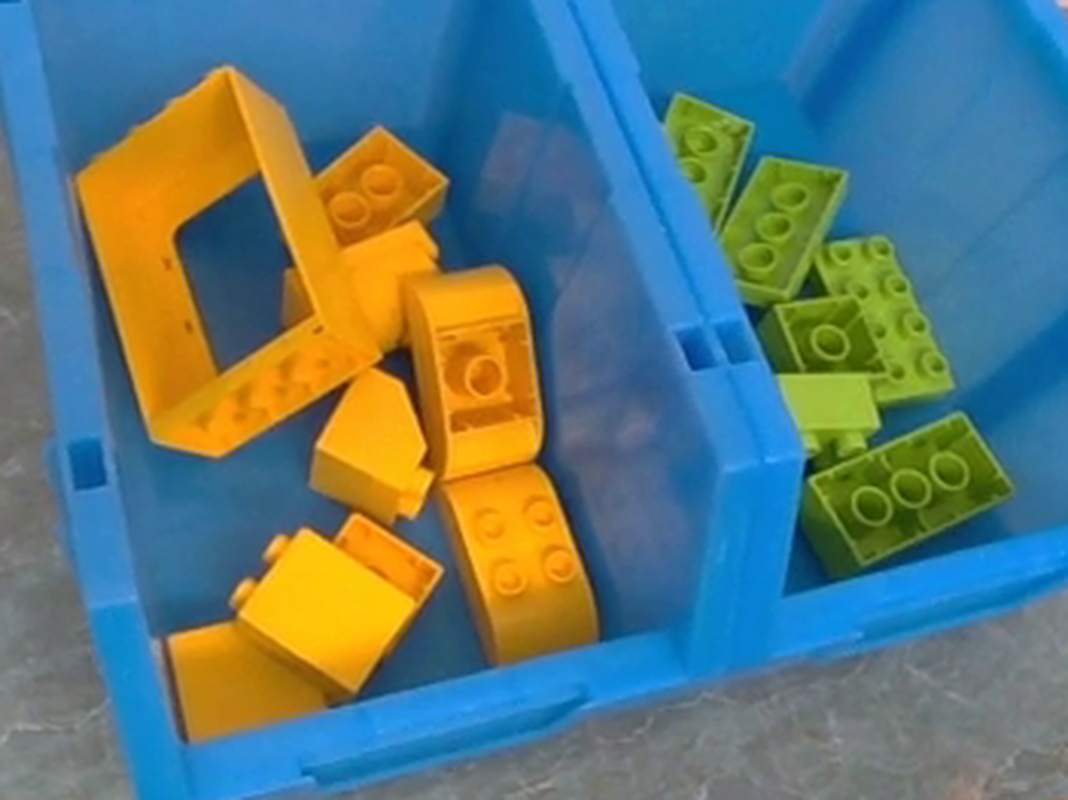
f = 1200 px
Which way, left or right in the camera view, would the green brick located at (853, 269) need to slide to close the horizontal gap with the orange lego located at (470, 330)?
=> left
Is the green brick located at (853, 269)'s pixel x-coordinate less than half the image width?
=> no
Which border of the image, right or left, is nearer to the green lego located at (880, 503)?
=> right
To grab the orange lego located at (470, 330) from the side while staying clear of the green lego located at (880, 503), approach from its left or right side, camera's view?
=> left
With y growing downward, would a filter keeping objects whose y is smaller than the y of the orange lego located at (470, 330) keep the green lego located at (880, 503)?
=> no
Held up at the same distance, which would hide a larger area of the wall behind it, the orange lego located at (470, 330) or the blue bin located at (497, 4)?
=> the blue bin
